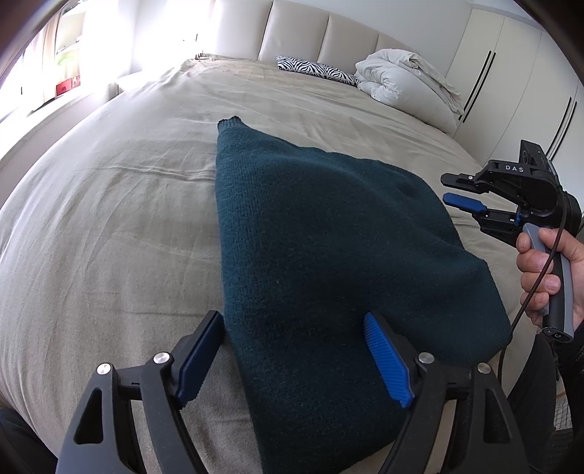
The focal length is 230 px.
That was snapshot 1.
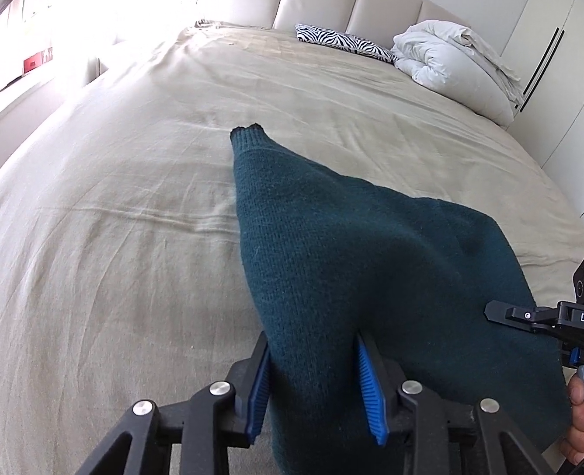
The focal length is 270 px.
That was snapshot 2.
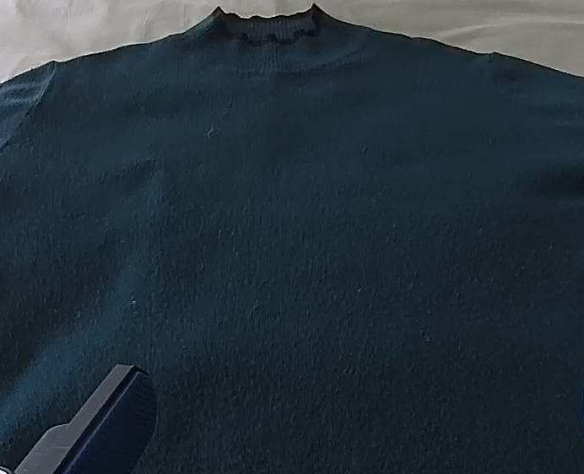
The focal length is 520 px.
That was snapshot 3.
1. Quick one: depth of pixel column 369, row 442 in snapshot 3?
around 21.5 centimeters
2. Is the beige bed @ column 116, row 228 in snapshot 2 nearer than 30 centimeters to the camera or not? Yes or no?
yes
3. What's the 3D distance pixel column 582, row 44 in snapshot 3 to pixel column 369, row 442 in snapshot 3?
around 43.9 centimeters
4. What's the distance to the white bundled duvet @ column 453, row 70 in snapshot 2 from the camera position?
around 85.5 centimeters
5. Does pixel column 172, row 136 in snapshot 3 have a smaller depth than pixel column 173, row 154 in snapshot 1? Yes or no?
no
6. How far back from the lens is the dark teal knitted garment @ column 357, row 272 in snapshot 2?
around 12.2 centimeters
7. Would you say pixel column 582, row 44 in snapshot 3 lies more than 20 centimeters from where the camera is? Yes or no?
yes
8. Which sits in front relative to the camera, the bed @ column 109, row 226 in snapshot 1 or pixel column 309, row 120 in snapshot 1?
the bed @ column 109, row 226 in snapshot 1
